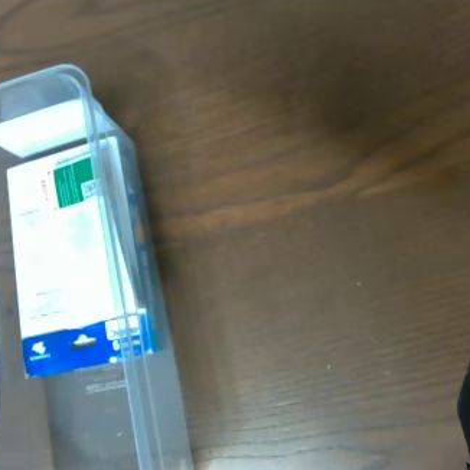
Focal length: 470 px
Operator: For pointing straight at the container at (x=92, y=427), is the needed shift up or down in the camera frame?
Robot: down
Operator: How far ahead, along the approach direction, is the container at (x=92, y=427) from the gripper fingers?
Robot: 19 cm
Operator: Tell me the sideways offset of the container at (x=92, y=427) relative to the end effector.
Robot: 11 cm to the left
